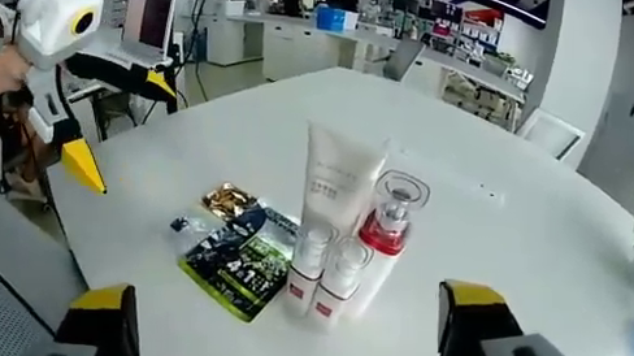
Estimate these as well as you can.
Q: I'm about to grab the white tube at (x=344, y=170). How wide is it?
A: Approximately 51 millimeters.
